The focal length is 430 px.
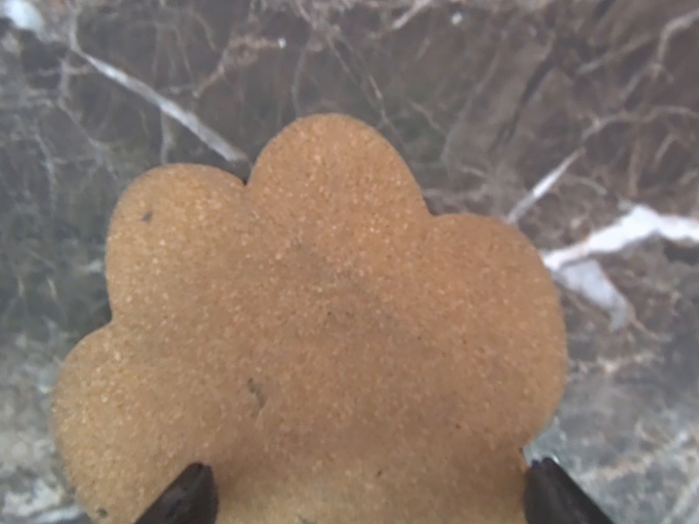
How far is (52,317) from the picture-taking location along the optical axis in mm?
107

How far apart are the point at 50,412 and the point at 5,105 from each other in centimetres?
7.0

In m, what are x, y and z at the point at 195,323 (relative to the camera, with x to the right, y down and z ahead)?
(-0.034, 0.013, 0.098)

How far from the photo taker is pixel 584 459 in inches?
4.07

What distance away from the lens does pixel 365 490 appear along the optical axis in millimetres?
99

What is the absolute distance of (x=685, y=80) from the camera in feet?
0.304

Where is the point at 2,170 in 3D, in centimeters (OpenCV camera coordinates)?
(-8.2, -2.1, 10.4)

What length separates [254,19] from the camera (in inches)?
3.81

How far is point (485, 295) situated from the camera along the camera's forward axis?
95 millimetres

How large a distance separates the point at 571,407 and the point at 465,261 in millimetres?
43

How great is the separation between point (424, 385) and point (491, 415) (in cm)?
1.6

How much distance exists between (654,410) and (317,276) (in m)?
0.085

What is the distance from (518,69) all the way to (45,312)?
0.124 m

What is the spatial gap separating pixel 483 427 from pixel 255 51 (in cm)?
9.5

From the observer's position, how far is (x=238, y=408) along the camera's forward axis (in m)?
0.099

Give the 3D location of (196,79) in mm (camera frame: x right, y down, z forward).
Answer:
(-35, -40, 99)

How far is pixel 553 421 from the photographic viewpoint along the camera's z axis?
10.3cm

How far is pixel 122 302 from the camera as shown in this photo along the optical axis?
9.9cm
